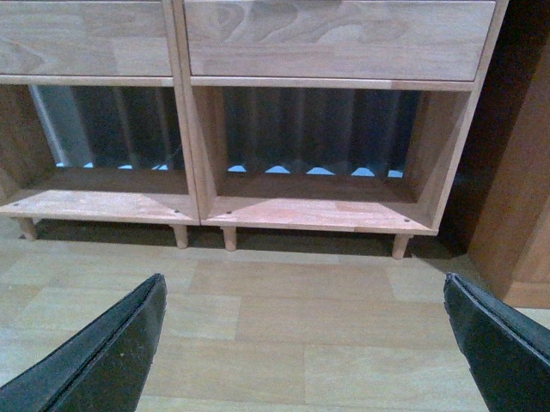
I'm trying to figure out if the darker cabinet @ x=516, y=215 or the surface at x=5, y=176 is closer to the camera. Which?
The darker cabinet @ x=516, y=215

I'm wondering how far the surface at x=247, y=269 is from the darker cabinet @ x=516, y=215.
Roughly 614 mm

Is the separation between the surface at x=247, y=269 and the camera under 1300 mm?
Yes

